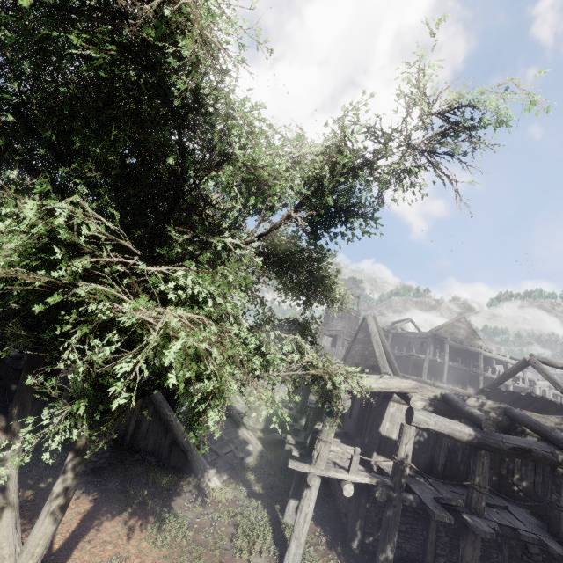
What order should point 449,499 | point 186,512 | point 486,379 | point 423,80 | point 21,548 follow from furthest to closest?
1. point 486,379
2. point 186,512
3. point 449,499
4. point 21,548
5. point 423,80

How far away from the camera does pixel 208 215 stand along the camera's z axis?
4262 mm

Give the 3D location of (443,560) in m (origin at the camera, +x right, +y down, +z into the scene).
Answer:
(5.45, 9.39, 9.46)

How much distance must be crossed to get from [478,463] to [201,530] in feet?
28.8

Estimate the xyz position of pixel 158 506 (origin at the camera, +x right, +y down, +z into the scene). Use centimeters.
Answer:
(-423, 774, 970)

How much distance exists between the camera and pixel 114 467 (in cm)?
1159

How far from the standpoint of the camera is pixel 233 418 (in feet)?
55.6

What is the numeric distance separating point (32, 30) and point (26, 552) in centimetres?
825

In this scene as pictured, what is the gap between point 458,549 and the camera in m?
9.57

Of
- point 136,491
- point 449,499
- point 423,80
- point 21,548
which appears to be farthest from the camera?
point 136,491

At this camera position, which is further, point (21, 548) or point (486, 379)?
point (486, 379)

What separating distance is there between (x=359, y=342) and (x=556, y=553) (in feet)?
33.9

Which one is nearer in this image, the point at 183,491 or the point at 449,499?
the point at 449,499

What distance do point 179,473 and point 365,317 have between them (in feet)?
39.0

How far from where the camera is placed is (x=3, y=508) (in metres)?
5.00

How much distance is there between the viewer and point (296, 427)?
12.4 metres

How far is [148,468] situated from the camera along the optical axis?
12.0 meters

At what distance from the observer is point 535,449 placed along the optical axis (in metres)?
8.37

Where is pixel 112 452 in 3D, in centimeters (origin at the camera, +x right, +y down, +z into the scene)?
(-767, 775, 1276)

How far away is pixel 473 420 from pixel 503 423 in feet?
9.08

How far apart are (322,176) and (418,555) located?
41.4 ft

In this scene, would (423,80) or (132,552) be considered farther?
(132,552)

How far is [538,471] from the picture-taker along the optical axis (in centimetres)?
1017
